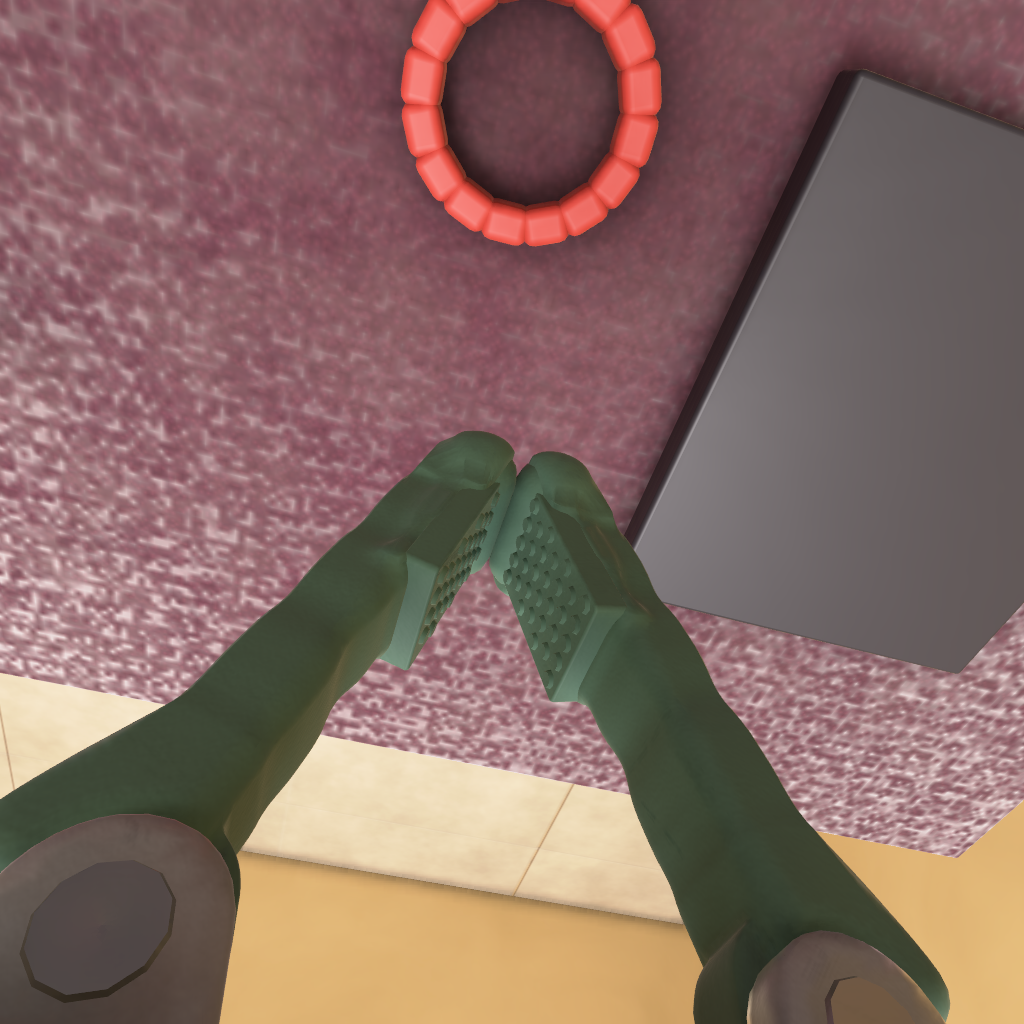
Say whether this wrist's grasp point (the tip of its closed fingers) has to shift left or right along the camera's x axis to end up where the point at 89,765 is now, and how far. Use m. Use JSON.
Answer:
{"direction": "left", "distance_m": 0.036}

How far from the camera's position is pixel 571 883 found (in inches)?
66.67

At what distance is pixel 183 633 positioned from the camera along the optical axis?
28.2cm

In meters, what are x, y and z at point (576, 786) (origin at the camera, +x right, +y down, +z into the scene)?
(0.143, 0.607, 1.484)

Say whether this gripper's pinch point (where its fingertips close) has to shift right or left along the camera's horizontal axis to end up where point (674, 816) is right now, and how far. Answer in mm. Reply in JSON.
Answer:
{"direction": "right", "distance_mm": 22}

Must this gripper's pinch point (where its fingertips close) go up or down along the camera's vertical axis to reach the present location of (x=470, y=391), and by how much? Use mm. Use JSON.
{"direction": "up", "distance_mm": 38}

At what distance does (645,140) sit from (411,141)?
0.198 feet

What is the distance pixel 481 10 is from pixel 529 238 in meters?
0.052

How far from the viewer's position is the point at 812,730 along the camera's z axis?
0.309 m

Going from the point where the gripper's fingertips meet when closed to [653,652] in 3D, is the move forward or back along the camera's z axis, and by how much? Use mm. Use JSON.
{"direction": "back", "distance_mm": 40}

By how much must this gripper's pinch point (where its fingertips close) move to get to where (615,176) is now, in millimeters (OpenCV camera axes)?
(29, -86, 41)

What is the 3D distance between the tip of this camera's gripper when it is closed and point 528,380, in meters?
0.094

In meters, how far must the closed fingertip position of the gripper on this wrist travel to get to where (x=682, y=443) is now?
0.101

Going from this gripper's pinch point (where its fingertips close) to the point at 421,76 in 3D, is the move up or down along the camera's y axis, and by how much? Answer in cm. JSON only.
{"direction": "up", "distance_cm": 10.5}

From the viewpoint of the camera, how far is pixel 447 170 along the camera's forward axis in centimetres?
17.7

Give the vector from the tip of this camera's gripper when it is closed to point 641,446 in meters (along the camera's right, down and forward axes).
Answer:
(0.047, -0.020, 0.097)

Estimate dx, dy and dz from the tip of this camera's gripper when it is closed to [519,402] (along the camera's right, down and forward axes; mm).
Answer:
(4, -34, 88)

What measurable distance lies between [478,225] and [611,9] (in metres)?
0.058

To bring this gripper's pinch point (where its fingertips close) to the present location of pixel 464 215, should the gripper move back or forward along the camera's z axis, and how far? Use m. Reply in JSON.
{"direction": "forward", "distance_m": 0.047}

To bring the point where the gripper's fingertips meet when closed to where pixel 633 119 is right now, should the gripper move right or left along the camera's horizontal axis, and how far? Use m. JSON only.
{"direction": "right", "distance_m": 0.033}
